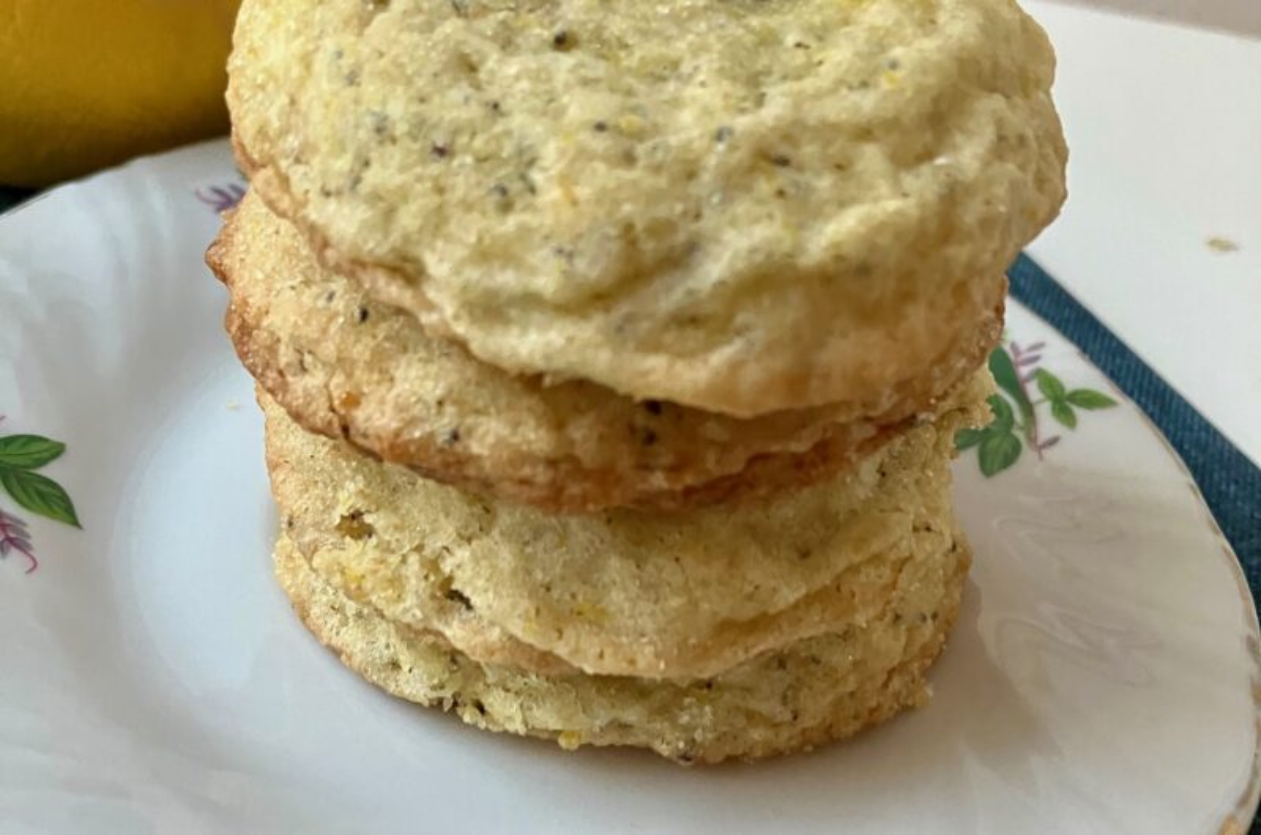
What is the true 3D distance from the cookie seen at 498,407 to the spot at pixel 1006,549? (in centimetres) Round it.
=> 8
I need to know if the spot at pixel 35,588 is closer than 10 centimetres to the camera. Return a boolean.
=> false
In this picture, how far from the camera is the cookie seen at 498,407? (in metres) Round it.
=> 0.17
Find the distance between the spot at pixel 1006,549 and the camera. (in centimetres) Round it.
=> 23
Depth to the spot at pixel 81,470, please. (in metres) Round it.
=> 0.22
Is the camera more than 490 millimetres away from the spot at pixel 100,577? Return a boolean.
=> false
